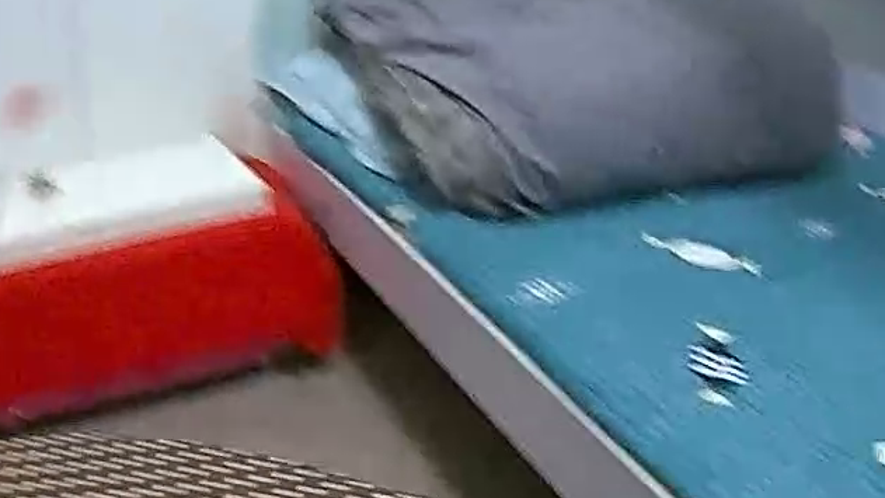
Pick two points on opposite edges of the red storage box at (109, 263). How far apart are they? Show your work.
Real size ≈ 45.9 cm
Opposite edges: (87, 162), (139, 395)
Size in pixels = √((139 - 87)² + (395 - 162)²) = 239 px
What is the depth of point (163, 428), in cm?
155.1
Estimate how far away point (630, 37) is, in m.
1.32
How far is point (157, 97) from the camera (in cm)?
167.8
